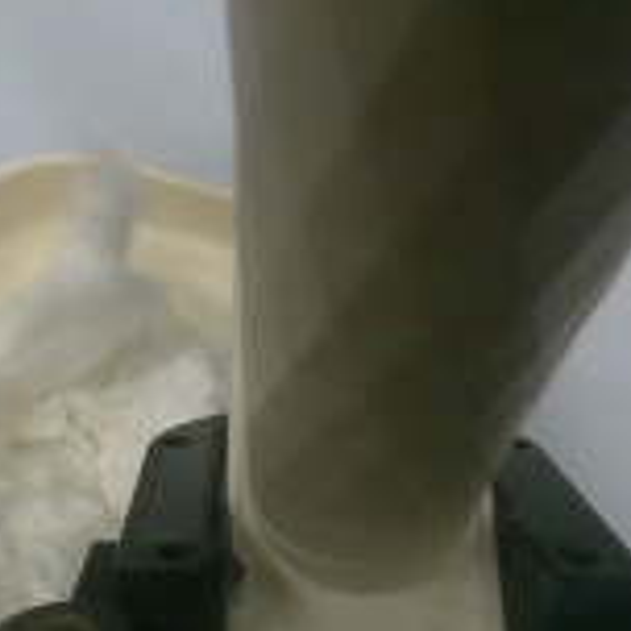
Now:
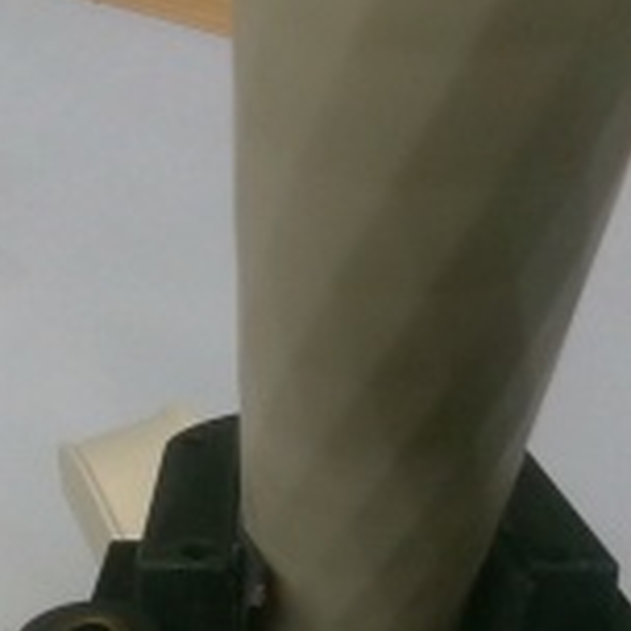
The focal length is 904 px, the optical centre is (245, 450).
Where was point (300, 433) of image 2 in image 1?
moved
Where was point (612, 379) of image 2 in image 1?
out of view
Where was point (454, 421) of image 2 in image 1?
on the gripper
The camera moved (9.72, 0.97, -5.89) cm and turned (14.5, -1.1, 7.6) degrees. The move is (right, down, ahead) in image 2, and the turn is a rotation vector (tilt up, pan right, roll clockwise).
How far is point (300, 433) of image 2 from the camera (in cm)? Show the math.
Same point in image 1: it moved, so can't triangulate
Depth ≈ 6.8 cm
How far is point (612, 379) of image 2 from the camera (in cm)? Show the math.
Same point in image 1: out of view, so can't triangulate
Depth ≈ 27.7 cm
